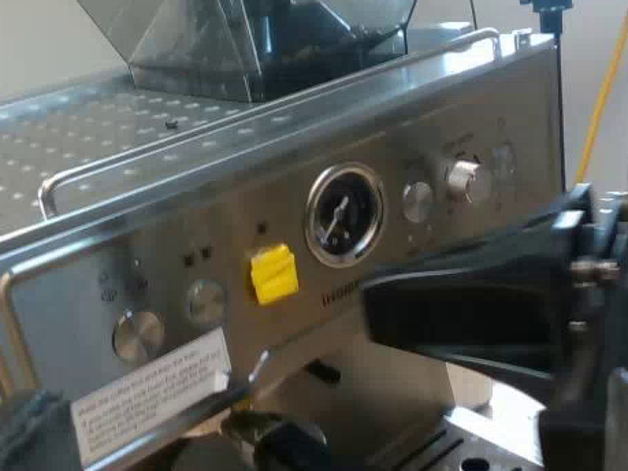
<question>Estimate the true distance between pixel [92, 201] and the small silver screw located at [590, 270]. (Unit: cm)</question>
<answer>16.1 cm.</answer>
<question>depth of the holder handle located at [312, 462]
(Unit: cm)</question>
<answer>33.1 cm.</answer>
<question>Is the small silver screw located at [590, 270] or pixel [627, 429] the nearer one?</question>
<answer>Pixel [627, 429].</answer>
